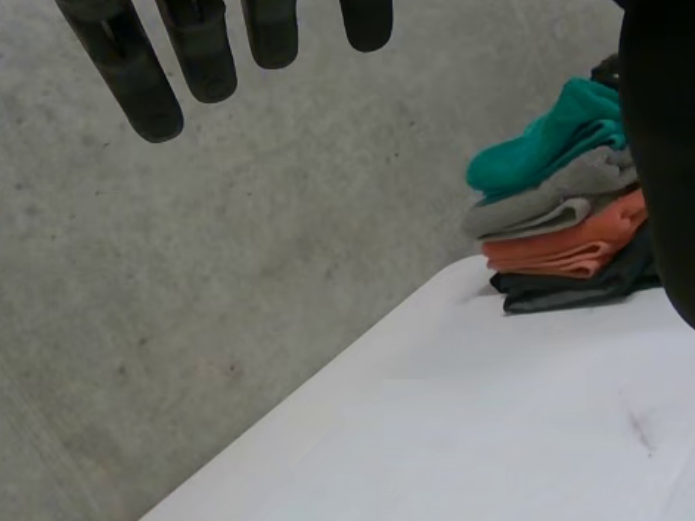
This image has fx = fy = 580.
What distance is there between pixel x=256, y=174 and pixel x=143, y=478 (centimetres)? about 41.1 cm
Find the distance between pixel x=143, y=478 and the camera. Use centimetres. about 67.4 cm
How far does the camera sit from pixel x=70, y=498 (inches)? about 24.7 in
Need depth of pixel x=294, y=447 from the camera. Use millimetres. about 625 mm
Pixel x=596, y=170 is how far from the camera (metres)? about 0.544 m
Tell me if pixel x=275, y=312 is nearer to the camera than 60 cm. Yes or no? no
